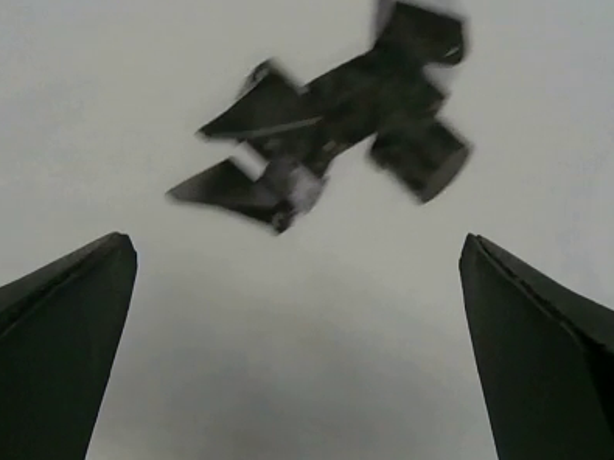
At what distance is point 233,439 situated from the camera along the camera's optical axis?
277 millimetres

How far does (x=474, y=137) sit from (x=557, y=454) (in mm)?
203

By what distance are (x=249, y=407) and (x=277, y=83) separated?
0.481 feet

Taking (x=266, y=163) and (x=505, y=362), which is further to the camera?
(x=266, y=163)

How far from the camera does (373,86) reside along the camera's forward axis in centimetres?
27.7

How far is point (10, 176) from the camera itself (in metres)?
0.28

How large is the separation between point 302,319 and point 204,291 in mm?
46

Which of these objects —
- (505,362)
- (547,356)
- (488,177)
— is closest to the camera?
(547,356)

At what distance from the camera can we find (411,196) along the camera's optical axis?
10.90 inches

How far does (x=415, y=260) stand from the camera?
277 mm

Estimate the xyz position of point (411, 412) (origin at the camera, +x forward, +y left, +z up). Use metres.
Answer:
(0.278, -0.047, -0.081)

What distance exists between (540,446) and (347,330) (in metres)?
0.18

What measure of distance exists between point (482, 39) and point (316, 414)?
18.8 cm

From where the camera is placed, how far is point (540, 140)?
0.908ft

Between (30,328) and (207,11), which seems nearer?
(30,328)

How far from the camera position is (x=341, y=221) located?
0.28 metres

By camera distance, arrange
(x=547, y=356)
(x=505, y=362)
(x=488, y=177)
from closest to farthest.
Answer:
(x=547, y=356) < (x=505, y=362) < (x=488, y=177)

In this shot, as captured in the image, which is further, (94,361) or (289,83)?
(289,83)

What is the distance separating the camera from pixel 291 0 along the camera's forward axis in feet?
0.91

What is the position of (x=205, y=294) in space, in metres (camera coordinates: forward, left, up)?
(0.277, 0.045, -0.028)

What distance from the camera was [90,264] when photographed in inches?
4.88

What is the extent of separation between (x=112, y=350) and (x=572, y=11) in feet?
0.83

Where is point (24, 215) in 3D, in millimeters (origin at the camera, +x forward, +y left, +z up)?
(279, 128, 7)
